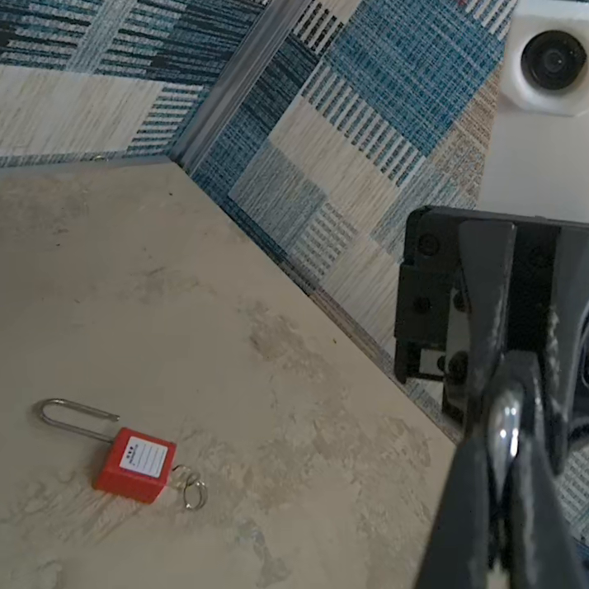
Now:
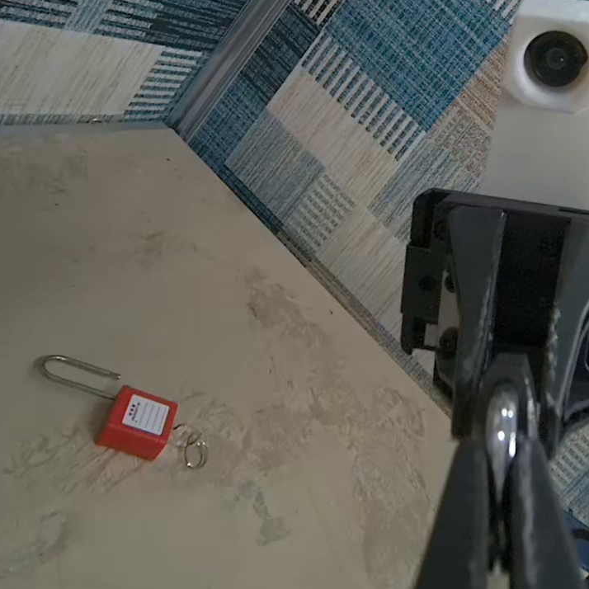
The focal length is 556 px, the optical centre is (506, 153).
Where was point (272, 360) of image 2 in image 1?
[274, 393]
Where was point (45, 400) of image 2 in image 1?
[42, 445]
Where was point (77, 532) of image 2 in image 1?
[73, 581]
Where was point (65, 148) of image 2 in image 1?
[68, 187]
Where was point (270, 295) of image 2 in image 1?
[272, 327]
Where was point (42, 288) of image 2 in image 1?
[42, 330]
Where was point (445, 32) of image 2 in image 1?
[442, 57]
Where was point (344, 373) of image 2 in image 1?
[348, 404]
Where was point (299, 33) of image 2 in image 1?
[298, 63]
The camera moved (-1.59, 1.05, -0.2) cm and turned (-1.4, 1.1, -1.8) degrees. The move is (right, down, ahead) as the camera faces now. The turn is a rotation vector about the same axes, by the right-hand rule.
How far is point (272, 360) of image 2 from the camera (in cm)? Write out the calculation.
In image 1: (274, 393)
Lens distortion: small, but non-square pixels can throw off triangulation
Depth ≈ 61.8 cm
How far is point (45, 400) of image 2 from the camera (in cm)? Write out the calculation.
In image 1: (42, 445)
Lens distortion: small, but non-square pixels can throw off triangulation
Depth ≈ 41.9 cm
